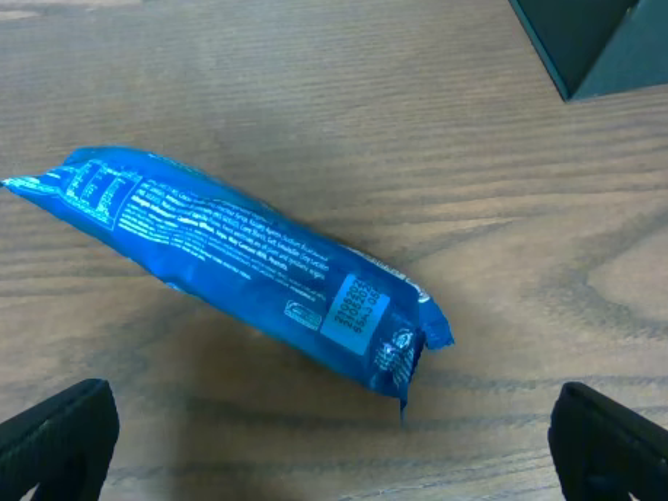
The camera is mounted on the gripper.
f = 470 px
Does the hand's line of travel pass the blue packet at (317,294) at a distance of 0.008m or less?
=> No
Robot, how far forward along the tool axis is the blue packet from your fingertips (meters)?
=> Approximately 0.070m.
